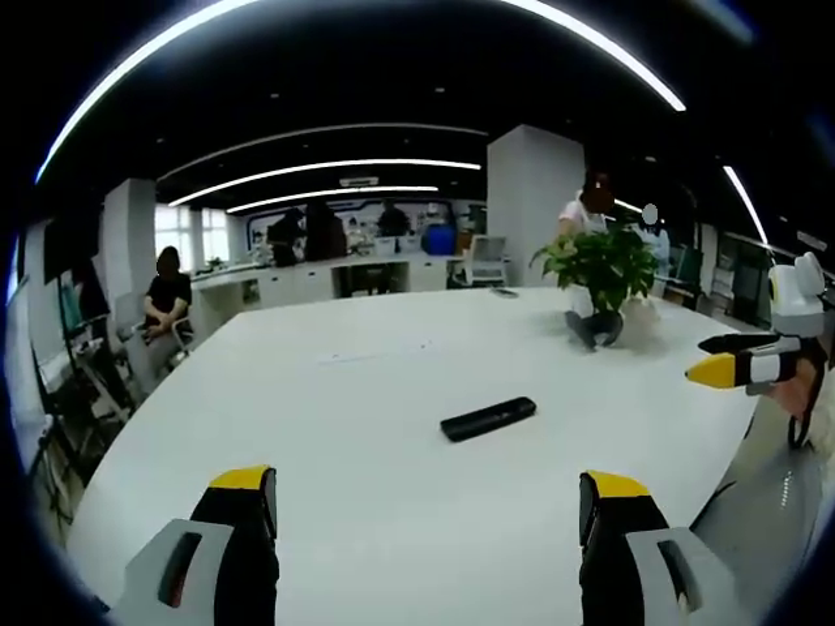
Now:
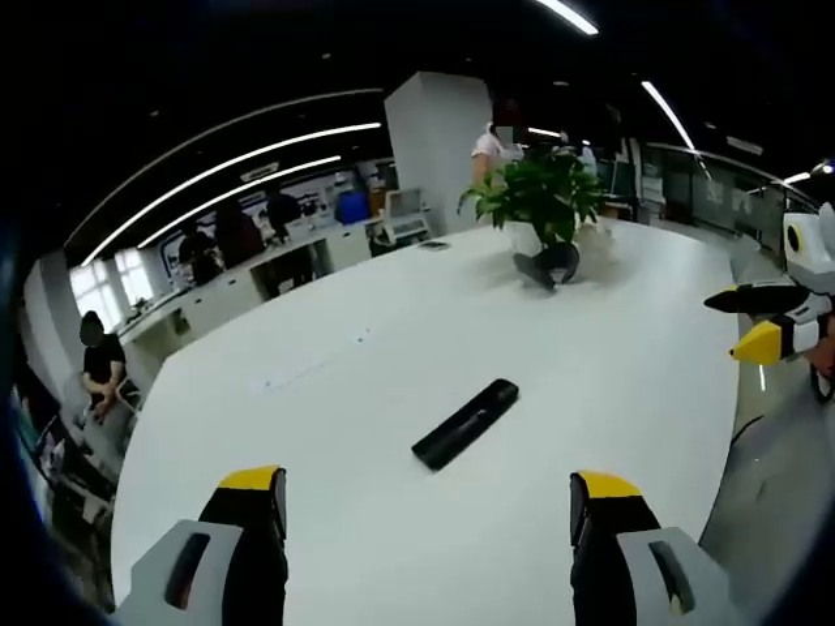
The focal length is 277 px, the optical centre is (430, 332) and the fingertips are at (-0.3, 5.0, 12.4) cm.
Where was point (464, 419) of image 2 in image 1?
[487, 415]
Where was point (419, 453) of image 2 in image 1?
[444, 427]
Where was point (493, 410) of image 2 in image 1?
[513, 415]
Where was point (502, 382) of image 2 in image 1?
[525, 400]
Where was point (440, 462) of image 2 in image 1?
[460, 438]
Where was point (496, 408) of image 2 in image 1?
[515, 415]
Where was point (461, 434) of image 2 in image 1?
[482, 424]
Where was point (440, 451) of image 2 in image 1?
[462, 431]
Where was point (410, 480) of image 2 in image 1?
[431, 448]
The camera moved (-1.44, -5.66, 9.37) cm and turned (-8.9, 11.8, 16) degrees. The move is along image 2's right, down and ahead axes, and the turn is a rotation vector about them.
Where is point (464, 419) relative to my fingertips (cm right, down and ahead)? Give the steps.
Match in image 1: (487, 415)
Lens distortion: small
Corrected for the turn = (487, 415) rotated by (8.9, -11.8, -16) degrees = (443, 359)
Parallax in y = 359 - 419 = -60 px
Pixels from centre = 359 - 332 = 27 px
Depth = (focal length · move down - pixels from centre · move ahead) / parallax = (277 · (-5.66) - 27 · 9.37) / (-60) = (-1567.82 - 252.99) / (-60) = -1820.81 / (-60) = 30.3 cm
Right of the camera ≈ 3.9 cm
Down from the camera ≈ 9.9 cm
From the fingertips = (right, down, depth) - fingertips = (3.9, 9.9, 30.3) - (-0.3, 5.0, 12.4) = (4.2, 4.9, 17.9) cm
Between the fingers? no
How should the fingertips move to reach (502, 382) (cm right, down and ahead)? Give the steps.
Match in image 1: (525, 400)
Lens distortion: small
Corrected for the turn = (525, 400) rotated by (8.9, -11.8, -16) degrees = (472, 335)
Parallax in y = 335 - 382 = -47 px
Pixels from centre = 335 - 332 = 3 px
Depth = (focal length · move down - pixels from centre · move ahead) / parallax = (277 · (-5.66) - 3 · 9.37) / (-47) = (-1567.82 - 28.11) / (-47) = -1595.93 / (-47) = 34.0 cm
Right of the camera ≈ 9.2 cm
Down from the camera ≈ 6.4 cm
From the fingertips = (right, down, depth) - fingertips = (9.2, 6.4, 34.0) - (-0.3, 5.0, 12.4) = (9.5, 1.4, 21.6) cm
Between the fingers? no
